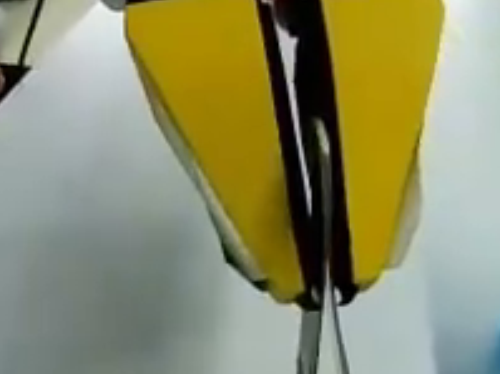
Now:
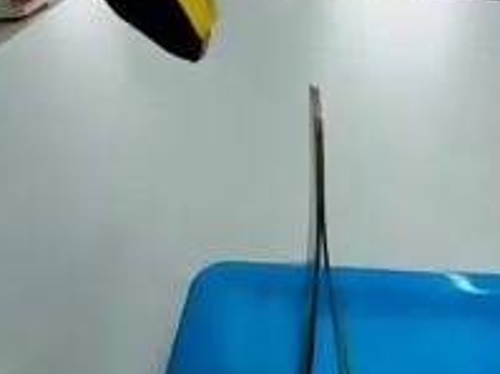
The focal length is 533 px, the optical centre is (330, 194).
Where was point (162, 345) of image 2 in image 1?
[421, 290]
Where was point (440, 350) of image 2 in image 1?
out of view
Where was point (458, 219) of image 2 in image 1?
out of view
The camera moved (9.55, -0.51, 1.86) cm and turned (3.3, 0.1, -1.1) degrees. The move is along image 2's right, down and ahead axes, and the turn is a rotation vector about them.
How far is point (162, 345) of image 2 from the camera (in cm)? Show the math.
In image 1: (421, 290)
Lens distortion: too large to triangulate
Estimated depth ≈ 18.1 cm
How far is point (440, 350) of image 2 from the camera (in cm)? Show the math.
In image 1: out of view, so can't triangulate
Estimated depth ≈ 15.6 cm
